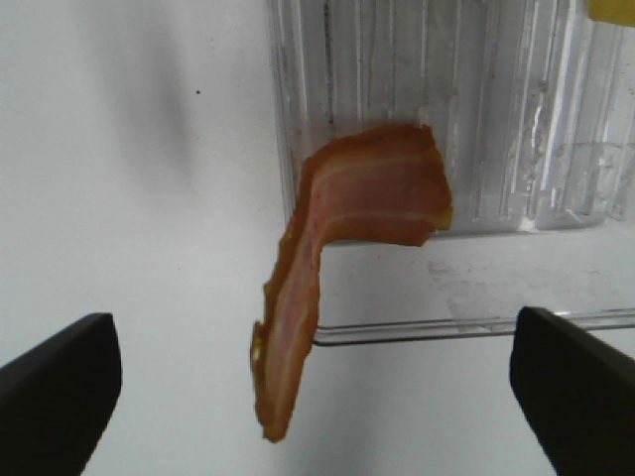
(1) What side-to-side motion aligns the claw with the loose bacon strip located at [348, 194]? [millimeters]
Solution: 13 mm to the right
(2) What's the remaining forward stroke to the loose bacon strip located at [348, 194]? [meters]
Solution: 0.067 m
